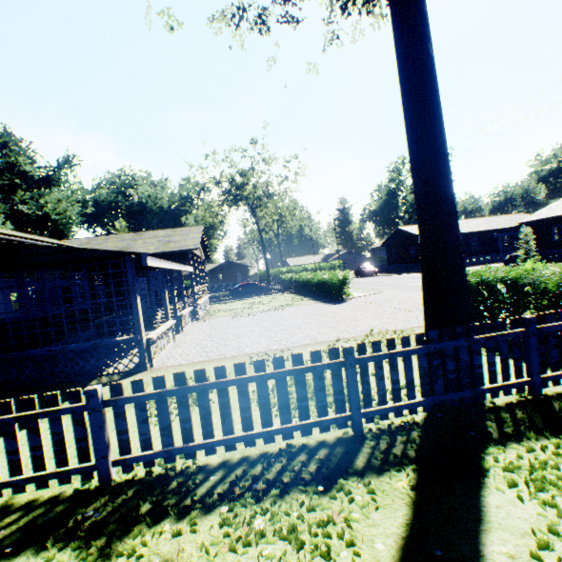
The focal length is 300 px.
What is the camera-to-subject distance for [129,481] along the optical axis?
3.87 m

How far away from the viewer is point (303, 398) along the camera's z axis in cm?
439

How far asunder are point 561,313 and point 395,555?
473cm

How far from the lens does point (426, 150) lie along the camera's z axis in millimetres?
5052

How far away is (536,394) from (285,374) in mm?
4068

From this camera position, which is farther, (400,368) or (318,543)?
(400,368)

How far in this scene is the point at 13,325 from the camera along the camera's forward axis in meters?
8.60

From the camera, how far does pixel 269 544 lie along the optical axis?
2.79 m

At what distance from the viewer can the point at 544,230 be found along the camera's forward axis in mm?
33359

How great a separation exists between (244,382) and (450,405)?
3.24m

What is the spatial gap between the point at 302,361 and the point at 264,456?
138 cm

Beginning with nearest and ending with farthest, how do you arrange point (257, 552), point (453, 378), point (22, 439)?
1. point (257, 552)
2. point (453, 378)
3. point (22, 439)

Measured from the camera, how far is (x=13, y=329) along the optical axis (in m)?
9.03

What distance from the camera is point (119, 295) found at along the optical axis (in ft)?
61.8

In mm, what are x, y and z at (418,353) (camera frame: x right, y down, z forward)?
(2070, 1109, 4626)

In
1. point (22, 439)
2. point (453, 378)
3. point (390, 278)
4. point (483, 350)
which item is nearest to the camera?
point (453, 378)

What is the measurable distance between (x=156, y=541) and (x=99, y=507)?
1.08 meters

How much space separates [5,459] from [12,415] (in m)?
1.97

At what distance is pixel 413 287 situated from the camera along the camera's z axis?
23024 mm

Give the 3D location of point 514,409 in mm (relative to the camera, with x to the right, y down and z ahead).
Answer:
(3510, 1937, 4635)

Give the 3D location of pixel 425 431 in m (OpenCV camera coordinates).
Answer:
(2.00, 2.10, 4.26)

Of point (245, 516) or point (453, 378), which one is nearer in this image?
point (245, 516)

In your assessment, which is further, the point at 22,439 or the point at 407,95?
the point at 22,439
